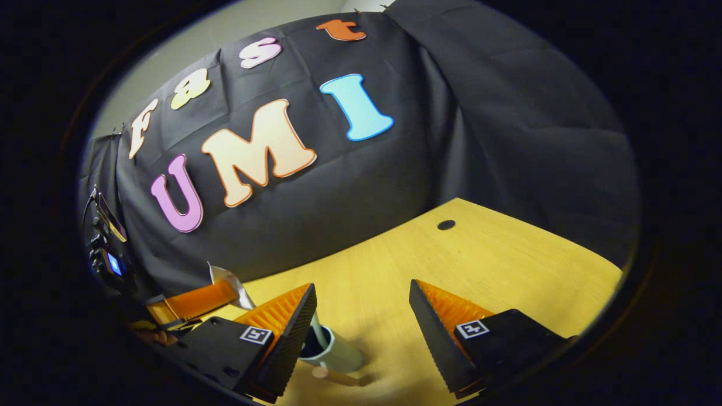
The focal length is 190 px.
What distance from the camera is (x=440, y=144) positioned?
62.5 cm

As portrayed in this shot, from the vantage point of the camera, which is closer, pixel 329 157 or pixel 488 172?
pixel 329 157

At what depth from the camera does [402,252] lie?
1.517ft

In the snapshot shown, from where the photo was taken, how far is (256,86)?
1.585 feet

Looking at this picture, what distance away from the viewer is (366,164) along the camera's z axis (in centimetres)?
59.2

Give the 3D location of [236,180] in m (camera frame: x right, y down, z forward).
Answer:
(-0.417, -0.088, 0.526)

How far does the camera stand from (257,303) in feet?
1.402

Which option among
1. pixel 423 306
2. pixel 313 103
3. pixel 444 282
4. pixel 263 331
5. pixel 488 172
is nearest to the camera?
pixel 263 331

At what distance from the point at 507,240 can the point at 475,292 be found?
16.1 centimetres

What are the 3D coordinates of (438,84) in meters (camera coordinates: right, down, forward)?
(0.321, -0.559, 0.583)

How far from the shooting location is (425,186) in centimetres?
64.4

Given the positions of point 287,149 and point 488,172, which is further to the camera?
point 488,172

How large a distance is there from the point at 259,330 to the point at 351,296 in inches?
13.61

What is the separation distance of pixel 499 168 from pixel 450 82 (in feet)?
1.497

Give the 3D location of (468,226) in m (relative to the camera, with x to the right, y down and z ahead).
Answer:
(0.281, 0.069, 0.429)

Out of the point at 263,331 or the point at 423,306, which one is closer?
the point at 263,331

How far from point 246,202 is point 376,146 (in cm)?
48.5

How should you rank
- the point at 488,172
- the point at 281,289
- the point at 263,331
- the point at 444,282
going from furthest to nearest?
the point at 488,172 > the point at 281,289 > the point at 444,282 > the point at 263,331

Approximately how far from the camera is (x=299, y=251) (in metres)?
0.616

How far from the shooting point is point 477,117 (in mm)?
567

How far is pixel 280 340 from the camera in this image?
6.3cm

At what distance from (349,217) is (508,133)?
68.1 cm

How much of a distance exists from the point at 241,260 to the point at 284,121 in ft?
1.957
